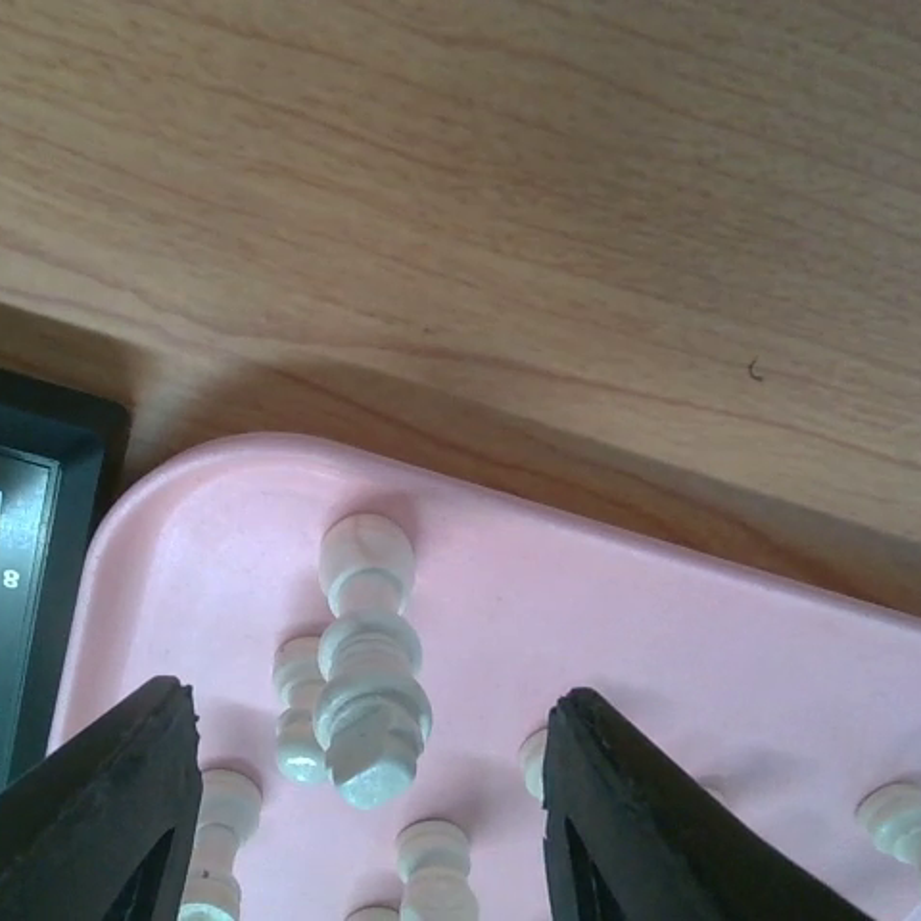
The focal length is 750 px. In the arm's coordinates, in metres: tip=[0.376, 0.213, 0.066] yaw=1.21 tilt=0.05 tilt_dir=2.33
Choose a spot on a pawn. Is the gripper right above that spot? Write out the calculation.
Pawn: pixel (432, 849)
Spot straight below the gripper: (379, 725)
Error right in the picture ~ 0.013 m
Error up in the picture ~ -0.077 m
Picture right, in the arm's axes = (cos(yaw), sin(yaw)) = (cos(1.21), sin(1.21)) = (0.353, 0.936)
Picture up, in the arm's axes = (-sin(yaw), cos(yaw)) = (-0.936, 0.353)
Move = error right * picture right + error up * picture up = 0.013 * (0.353, 0.936) + (-0.077) * (-0.936, 0.353) = (0.077, -0.015) m
New position = tip + move = (0.376, 0.213) + (0.077, -0.015) = (0.453, 0.198) m
Distance to move = sqrt(0.077**2 + (-0.015)**2) = 0.078 m
Lined up (within 0.02 m)? 0.078 >= 0.02, so no
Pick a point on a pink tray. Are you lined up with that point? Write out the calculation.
Pink tray: pixel (799, 699)
Spot straight below the gripper: (379, 725)
Error right in the picture ~ 0.090 m
Error up in the picture ~ -0.041 m, after correcting for the viewing angle (in raw pixels, the point is above the landing spot)
Picture right, in the arm's axes = (cos(yaw), sin(yaw)) = (cos(1.21), sin(1.21)) = (0.353, 0.936)
Picture up, in the arm's axes = (-sin(yaw), cos(yaw)) = (-0.936, 0.353)
Move = error right * picture right + error up * picture up = 0.090 * (0.353, 0.936) + (-0.041) * (-0.936, 0.353) = (0.070, 0.070) m
New position = tip + move = (0.376, 0.213) + (0.070, 0.070) = (0.446, 0.283) m
Distance to move = sqrt(0.070**2 + 0.070**2) = 0.099 m
Lined up (within 0.02 m)? 0.099 >= 0.02, so no
